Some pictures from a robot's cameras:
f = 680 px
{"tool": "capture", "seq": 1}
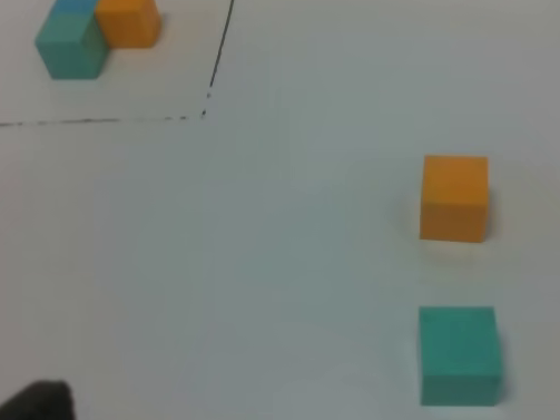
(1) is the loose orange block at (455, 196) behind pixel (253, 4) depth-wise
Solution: no
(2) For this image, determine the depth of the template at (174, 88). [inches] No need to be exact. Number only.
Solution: 22
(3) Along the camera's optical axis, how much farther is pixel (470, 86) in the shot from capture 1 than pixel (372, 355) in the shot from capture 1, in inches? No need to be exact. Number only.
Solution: 6
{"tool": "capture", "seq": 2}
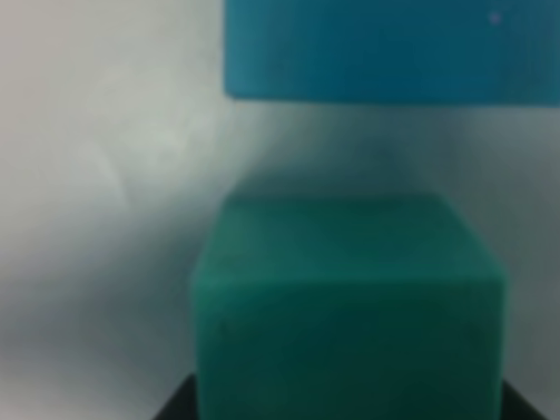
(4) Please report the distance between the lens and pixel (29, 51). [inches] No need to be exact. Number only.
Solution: 4
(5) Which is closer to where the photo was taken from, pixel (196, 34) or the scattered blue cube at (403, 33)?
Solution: scattered blue cube at (403, 33)
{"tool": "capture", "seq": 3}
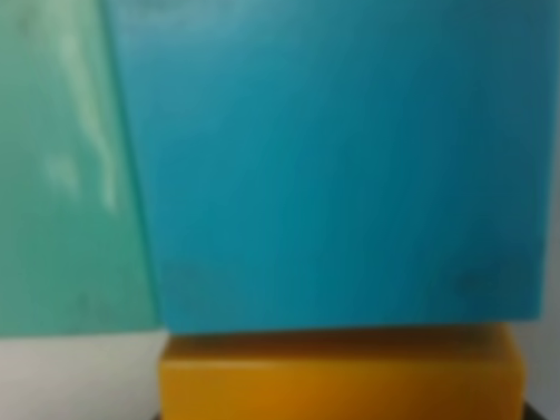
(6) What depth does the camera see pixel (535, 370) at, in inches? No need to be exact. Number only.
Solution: 5
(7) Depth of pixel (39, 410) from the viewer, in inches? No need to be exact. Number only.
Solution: 5
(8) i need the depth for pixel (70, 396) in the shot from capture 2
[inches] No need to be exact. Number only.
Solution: 5
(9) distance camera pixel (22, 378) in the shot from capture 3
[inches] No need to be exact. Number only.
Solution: 5
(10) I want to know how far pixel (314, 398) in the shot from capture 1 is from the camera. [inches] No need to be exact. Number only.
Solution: 15
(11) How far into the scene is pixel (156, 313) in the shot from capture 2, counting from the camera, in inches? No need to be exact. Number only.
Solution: 5
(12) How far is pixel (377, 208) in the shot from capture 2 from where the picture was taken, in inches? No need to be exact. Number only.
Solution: 5
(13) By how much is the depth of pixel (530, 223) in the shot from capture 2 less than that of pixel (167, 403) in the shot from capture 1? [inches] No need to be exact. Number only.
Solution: 10
